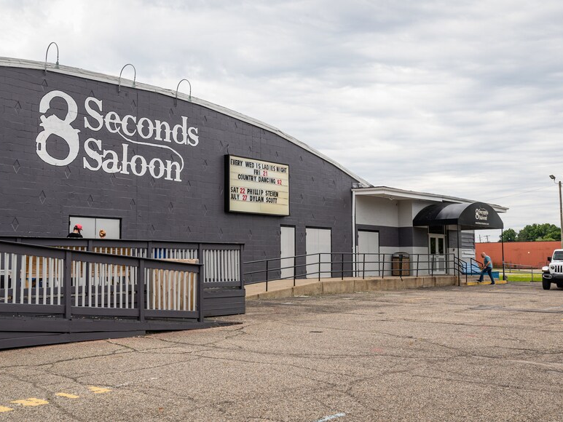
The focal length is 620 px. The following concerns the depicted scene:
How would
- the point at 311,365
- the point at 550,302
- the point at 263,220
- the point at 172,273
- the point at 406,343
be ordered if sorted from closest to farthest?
the point at 311,365 < the point at 406,343 < the point at 172,273 < the point at 550,302 < the point at 263,220

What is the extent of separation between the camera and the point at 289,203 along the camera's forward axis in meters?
26.2

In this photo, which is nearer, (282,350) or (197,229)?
(282,350)

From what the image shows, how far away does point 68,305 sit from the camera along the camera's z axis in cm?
1051

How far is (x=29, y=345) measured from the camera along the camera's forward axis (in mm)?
9881

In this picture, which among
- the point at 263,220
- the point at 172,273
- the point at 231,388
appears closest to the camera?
the point at 231,388

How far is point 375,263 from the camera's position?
29328mm

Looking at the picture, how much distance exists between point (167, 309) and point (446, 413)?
24.4 ft

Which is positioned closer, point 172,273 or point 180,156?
point 172,273

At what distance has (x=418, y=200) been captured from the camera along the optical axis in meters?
33.0

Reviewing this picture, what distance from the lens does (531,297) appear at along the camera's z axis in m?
22.1

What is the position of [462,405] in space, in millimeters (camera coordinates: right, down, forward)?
(1804, 1939, 6140)

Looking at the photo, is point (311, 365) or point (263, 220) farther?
point (263, 220)

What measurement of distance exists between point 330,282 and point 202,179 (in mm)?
6240

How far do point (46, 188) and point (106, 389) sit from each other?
41.7 ft

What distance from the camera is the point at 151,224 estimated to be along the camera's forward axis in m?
20.8

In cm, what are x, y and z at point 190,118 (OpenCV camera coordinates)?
(-333, -337, 2248)

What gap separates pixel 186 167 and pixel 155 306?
10.7m

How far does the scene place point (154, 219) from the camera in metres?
21.0

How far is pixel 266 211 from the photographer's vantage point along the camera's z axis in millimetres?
24839

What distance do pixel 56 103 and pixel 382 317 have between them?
1159 cm

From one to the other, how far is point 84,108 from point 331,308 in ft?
32.5

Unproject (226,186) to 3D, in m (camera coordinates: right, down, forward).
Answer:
(-2.08, -0.93, 23.40)
